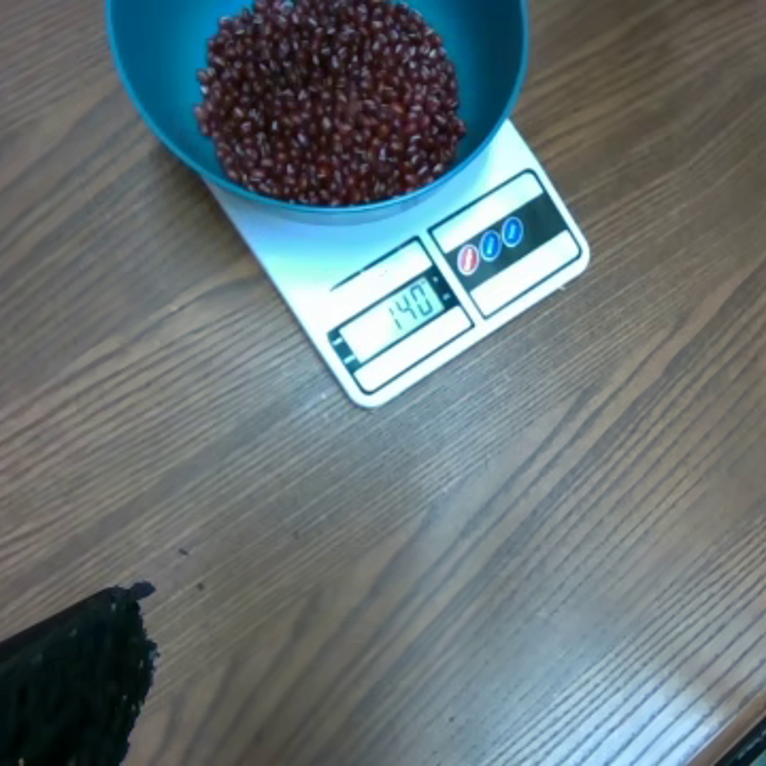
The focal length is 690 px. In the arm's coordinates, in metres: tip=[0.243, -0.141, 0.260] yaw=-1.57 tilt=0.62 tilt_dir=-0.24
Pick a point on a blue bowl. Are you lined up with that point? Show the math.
Blue bowl: at (315, 105)
Where the gripper would land if lowered vertically: (395, 522)
Gap right in the image ≈ -0.045 m
Gap up in the image ≈ 0.195 m
Image right, in the arm's axes = (cos(yaw), sin(yaw)) = (cos(-1.57), sin(-1.57)) = (0.001, -1.000)
Image up, in the arm's axes = (-sin(yaw), cos(yaw)) = (1.000, 0.001)
Move = gap right · image right + gap up · image up = -0.045 · (0.001, -1.000) + 0.195 · (1.000, 0.001) = (0.195, 0.045) m
Target = tip + move = (0.243, -0.141) + (0.195, 0.045) = (0.438, -0.096) m
Length of the move = √(0.195² + 0.045²) = 0.200 m
Lined up (within 0.02 m)? 0.200 ≥ 0.02, so no
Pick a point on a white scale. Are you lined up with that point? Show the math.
White scale: at (441, 298)
Where the gripper would land if lowered vertically: (395, 522)
Gap right in the image ≈ 0.020 m
Gap up in the image ≈ 0.115 m
Image right, in the arm's axes = (cos(yaw), sin(yaw)) = (cos(-1.57), sin(-1.57)) = (0.001, -1.000)
Image up, in the arm's axes = (-sin(yaw), cos(yaw)) = (1.000, 0.001)
Move = gap right · image right + gap up · image up = 0.020 · (0.001, -1.000) + 0.115 · (1.000, 0.001) = (0.115, -0.020) m
Target = tip + move = (0.243, -0.141) + (0.115, -0.020) = (0.358, -0.161) m
Length of the move = √(0.115² + (-0.020)²) = 0.117 m
Lined up (within 0.02 m)? 0.117 ≥ 0.02, so no
